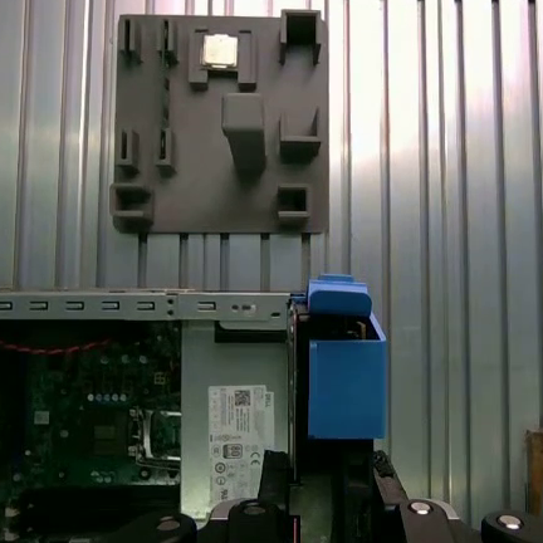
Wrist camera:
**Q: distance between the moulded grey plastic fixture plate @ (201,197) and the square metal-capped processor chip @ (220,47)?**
14.6 cm

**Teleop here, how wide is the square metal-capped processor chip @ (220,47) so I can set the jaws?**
3.2 cm

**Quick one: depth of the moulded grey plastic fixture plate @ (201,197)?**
47.8 cm

